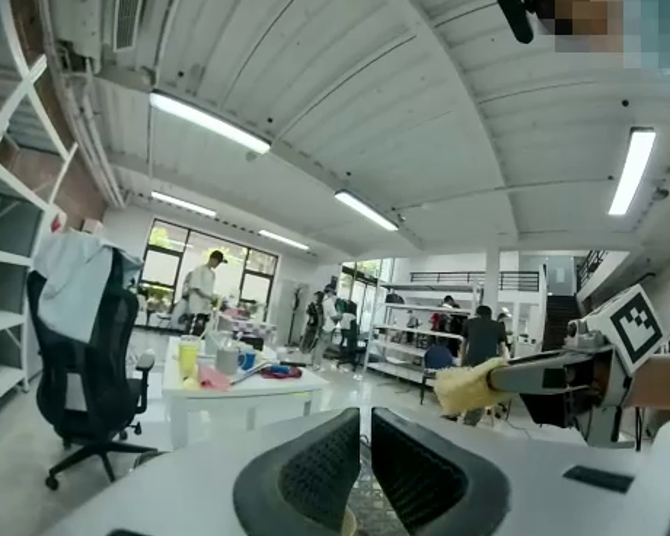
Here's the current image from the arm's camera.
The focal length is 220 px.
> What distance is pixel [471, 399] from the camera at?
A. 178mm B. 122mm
A.
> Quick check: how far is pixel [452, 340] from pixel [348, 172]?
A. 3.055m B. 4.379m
A.
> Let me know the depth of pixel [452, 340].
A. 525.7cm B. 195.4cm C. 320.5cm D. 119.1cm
C.
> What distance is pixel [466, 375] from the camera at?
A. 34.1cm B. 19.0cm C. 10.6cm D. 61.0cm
B.
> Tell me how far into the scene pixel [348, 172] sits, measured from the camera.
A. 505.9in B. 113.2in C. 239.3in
B.
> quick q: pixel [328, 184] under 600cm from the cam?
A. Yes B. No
A.
